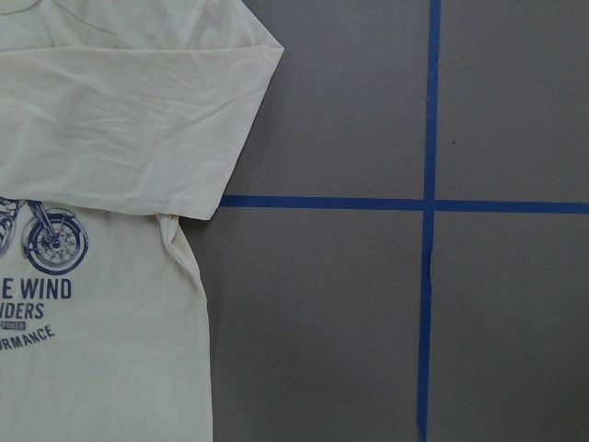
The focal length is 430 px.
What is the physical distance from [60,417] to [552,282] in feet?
1.464

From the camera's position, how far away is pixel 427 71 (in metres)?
0.377

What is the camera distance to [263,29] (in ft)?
1.191

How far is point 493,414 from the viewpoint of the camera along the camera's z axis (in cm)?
38.4

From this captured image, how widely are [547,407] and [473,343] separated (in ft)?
0.306

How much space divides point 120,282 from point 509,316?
0.343 m

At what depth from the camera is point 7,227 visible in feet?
1.151

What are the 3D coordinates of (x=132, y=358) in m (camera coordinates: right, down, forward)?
(-0.138, 0.117, 0.358)

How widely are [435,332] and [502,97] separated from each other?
0.220 m

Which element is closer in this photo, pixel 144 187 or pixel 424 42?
pixel 144 187

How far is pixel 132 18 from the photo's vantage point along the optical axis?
1.169 ft

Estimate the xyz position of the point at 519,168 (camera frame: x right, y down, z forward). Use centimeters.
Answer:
(20.2, -4.7, 38.4)

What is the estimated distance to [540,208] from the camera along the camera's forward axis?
0.386 meters

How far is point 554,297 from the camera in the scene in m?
0.388

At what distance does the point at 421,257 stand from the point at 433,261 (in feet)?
0.037

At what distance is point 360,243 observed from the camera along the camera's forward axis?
1.229 feet

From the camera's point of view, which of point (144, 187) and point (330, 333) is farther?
point (330, 333)

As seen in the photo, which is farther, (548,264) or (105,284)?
(548,264)

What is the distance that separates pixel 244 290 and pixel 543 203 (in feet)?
0.920

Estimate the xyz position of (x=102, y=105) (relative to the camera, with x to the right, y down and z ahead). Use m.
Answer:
(-0.158, -0.093, 0.347)

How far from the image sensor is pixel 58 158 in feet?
1.132
